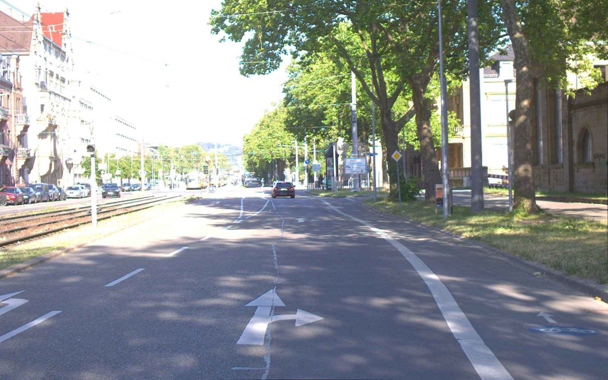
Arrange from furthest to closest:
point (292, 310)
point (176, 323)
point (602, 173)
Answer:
point (602, 173) > point (292, 310) > point (176, 323)

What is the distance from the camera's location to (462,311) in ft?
44.5

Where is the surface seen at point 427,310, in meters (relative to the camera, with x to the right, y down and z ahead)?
(1.58, 1.55, 13.62)

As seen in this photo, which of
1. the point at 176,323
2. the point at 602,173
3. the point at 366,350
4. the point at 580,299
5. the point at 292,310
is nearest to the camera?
the point at 366,350

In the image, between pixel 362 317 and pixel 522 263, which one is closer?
pixel 362 317

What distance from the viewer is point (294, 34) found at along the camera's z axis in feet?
177

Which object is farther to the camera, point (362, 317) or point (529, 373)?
point (362, 317)

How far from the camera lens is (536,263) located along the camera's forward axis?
782 inches

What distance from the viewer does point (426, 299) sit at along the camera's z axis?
14.7 meters

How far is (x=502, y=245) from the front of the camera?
24.8 meters

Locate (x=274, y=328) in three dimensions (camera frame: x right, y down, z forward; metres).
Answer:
(-0.30, 1.54, 11.88)

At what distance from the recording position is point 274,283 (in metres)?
16.9

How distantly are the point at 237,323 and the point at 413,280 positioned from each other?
5927 millimetres

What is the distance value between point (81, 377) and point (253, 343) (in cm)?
230

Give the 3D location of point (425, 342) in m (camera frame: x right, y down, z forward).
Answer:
(1.23, 1.56, 10.85)

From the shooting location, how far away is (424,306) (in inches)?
551

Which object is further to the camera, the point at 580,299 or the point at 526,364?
the point at 580,299

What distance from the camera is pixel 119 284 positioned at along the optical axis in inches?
659

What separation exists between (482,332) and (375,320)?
1398 mm

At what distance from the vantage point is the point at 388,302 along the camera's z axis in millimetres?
14446

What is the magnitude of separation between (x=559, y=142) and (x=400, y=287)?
47.8 m

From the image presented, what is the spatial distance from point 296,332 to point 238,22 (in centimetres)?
3929

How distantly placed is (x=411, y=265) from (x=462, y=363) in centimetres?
1098
